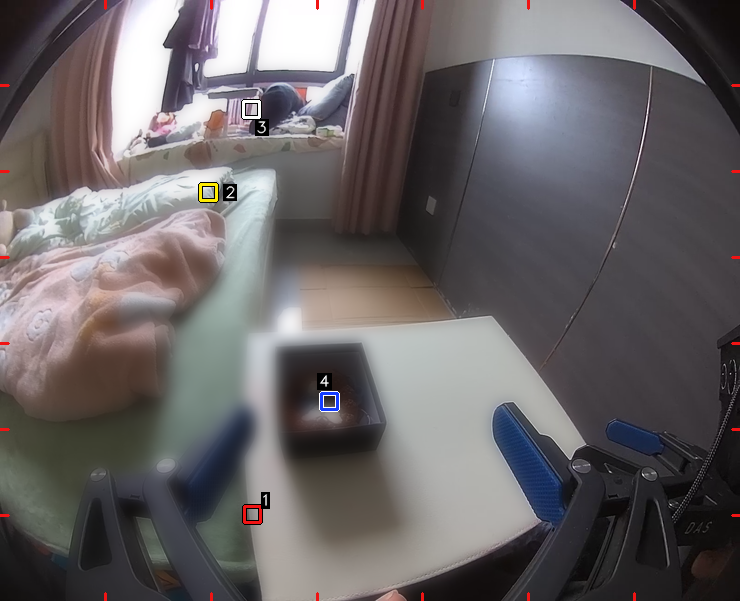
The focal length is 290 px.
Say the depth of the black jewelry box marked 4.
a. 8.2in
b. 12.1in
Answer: b
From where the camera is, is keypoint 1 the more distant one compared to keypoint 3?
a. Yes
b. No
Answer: b
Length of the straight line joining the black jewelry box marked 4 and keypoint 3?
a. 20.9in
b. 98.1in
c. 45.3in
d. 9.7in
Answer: b
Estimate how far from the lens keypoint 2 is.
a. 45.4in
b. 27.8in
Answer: b
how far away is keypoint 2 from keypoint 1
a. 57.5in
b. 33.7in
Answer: b
